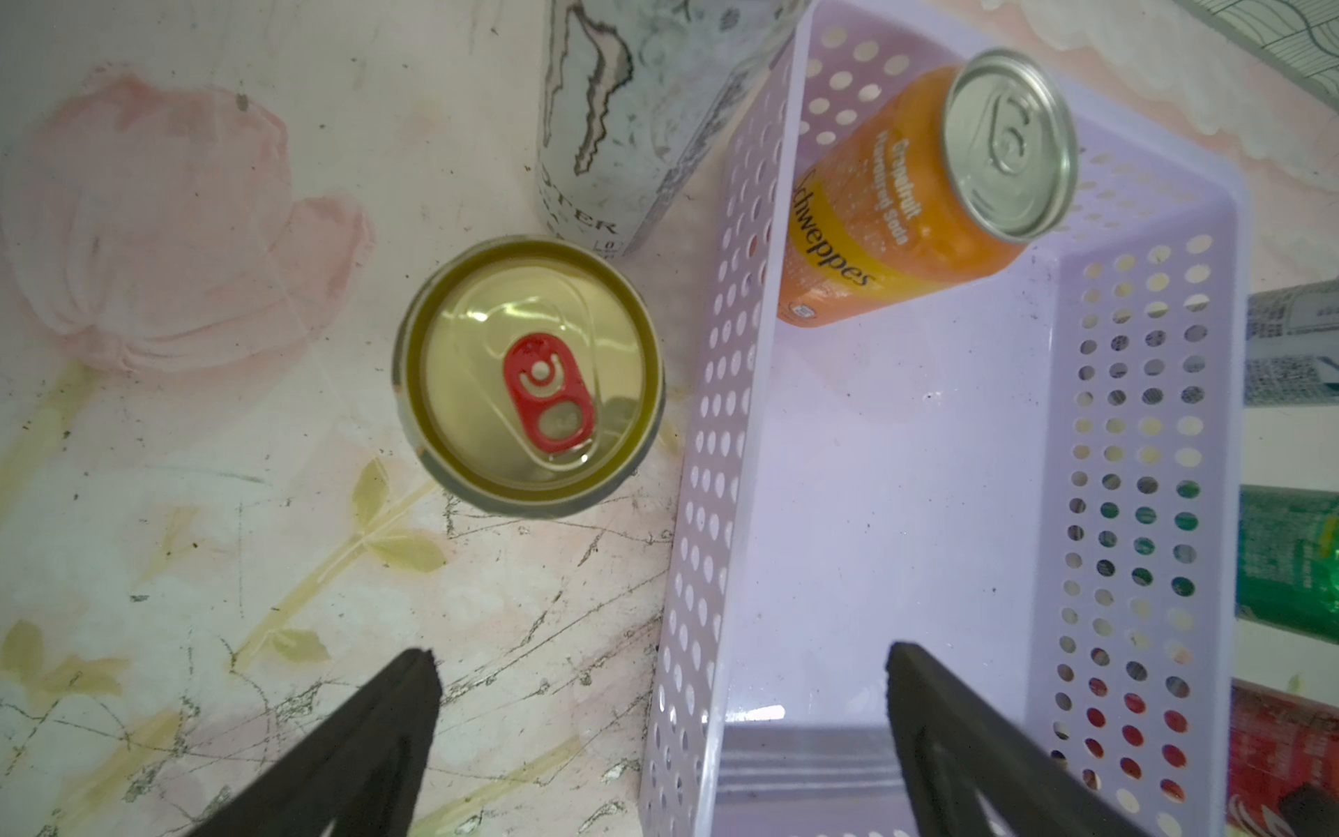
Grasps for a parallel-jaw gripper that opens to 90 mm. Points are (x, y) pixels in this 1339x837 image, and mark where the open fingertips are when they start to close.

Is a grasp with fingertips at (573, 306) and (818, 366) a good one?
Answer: No

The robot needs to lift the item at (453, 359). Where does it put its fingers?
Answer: [[370, 362], [670, 412]]

